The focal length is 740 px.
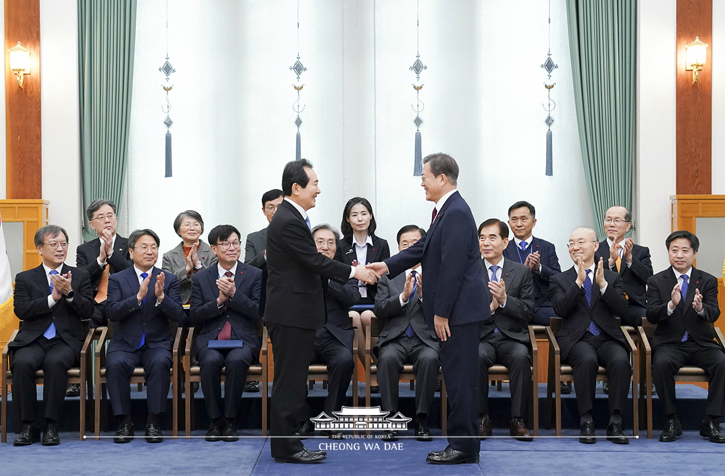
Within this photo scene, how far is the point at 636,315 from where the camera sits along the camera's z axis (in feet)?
16.0

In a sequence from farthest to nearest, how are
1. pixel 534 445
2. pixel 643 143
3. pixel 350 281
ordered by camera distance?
pixel 643 143, pixel 350 281, pixel 534 445

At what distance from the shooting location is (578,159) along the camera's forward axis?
695cm

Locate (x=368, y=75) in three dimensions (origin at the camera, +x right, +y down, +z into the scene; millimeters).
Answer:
(60, -1531, 6961)

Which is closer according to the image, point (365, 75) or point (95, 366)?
point (95, 366)

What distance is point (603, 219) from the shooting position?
6652 millimetres

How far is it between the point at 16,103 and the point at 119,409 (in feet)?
11.6

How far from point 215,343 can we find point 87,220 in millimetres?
2694

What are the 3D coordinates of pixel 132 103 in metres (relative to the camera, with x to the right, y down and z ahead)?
(-2.14, -1.25, 6.84)

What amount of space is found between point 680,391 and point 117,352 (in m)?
3.82

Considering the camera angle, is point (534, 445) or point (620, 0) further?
point (620, 0)

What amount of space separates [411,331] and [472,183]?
2652mm

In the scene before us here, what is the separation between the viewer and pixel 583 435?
4.32 metres

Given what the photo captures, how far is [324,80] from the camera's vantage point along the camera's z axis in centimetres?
696

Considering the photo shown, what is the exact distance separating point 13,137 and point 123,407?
337cm

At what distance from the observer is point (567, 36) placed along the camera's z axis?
273 inches

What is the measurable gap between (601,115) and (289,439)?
444cm

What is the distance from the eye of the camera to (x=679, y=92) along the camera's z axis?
6.64 meters

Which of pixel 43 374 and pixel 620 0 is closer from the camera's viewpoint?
pixel 43 374

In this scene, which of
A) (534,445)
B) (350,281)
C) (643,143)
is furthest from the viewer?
(643,143)

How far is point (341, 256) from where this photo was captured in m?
5.24

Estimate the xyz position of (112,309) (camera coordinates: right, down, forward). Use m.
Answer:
(-1.52, 0.44, 4.49)

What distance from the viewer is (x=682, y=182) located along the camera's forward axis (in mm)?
6660
